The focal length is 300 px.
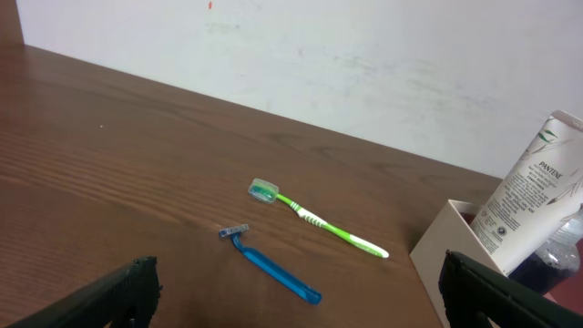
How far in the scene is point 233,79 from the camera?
580 millimetres

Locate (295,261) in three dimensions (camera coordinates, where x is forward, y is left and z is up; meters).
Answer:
(0.312, -0.002, -0.102)

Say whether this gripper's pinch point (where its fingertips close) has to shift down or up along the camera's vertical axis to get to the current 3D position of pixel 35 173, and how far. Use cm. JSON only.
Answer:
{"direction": "up", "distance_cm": 2.4}

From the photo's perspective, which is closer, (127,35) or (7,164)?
(7,164)

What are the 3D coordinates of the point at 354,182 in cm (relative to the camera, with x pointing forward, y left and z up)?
(47.7, -9.9, -2.9)

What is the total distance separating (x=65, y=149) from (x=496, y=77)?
2.282 feet

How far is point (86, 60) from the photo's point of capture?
58.1 cm

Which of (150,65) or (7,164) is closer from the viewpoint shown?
(7,164)

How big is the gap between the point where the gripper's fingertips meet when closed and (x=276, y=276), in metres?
0.204

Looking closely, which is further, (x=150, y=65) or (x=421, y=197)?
(x=150, y=65)

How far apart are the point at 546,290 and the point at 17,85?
0.719 metres

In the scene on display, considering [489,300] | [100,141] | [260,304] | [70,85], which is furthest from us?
[70,85]

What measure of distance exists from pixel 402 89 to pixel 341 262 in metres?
0.381

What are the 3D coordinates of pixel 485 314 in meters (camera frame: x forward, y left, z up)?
(0.073, -0.048, -0.037)

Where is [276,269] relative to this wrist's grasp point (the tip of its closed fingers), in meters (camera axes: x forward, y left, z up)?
(0.194, 0.016, -0.069)

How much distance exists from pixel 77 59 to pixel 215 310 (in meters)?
0.589

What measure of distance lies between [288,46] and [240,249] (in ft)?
1.276

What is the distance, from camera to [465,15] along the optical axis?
49.4 centimetres

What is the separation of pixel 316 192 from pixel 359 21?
0.312 meters

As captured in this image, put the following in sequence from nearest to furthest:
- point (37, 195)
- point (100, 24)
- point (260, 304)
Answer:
1. point (260, 304)
2. point (37, 195)
3. point (100, 24)

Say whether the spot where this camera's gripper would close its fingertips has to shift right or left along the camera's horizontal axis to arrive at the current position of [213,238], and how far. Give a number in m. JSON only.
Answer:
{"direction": "left", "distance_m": 0.083}

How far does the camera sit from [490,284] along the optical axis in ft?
0.240

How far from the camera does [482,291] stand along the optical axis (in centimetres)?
7.4

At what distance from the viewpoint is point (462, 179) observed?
23.61 inches

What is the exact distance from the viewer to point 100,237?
0.897 ft

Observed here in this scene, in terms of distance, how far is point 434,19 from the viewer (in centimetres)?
50.1

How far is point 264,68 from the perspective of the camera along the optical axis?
56.4 cm
